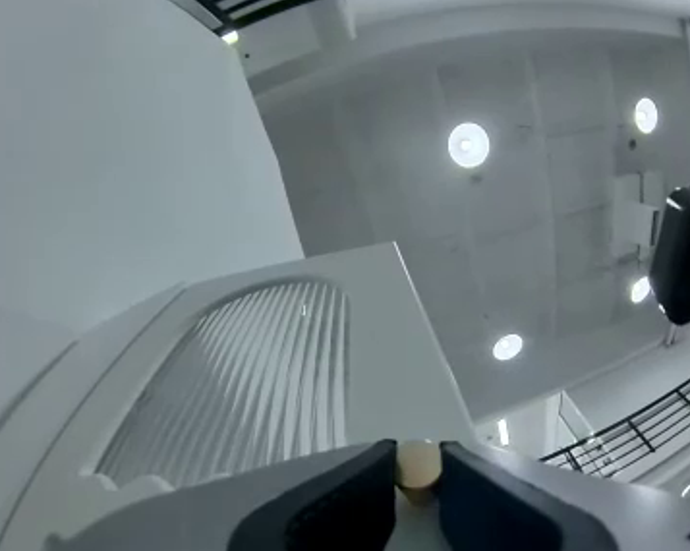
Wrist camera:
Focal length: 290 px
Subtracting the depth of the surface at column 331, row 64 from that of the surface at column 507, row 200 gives 1.44 m.
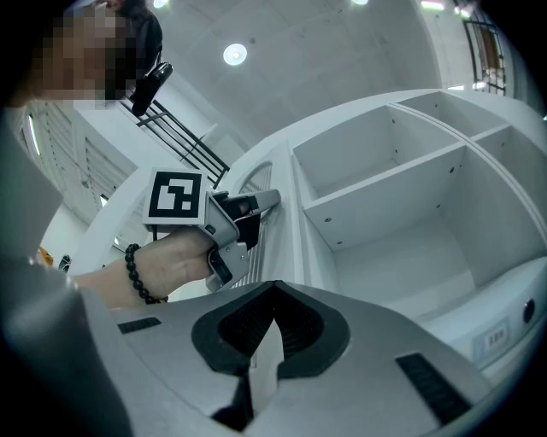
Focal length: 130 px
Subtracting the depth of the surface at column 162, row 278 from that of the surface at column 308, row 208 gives 0.15 m.
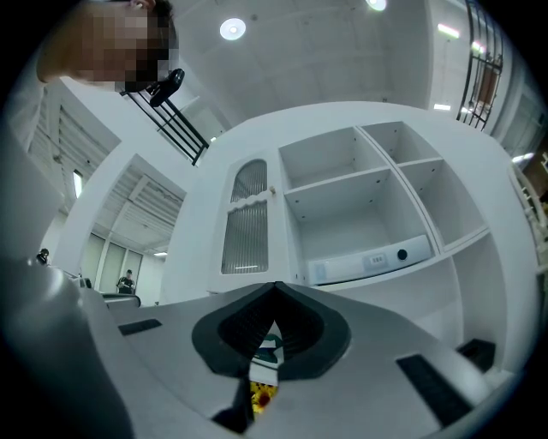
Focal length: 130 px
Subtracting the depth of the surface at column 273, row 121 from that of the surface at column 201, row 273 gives -0.65 m.
